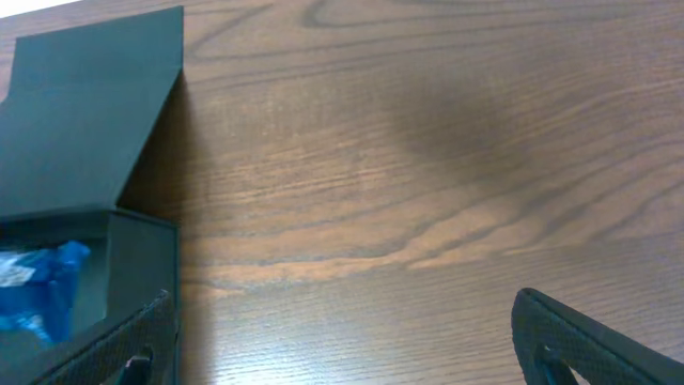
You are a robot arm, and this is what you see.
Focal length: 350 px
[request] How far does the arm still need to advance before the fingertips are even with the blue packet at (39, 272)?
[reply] approx. 16.7 cm
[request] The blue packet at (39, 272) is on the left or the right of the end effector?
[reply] left
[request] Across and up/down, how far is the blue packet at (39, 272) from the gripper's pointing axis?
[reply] left: 26.1 cm; down: 11.6 cm
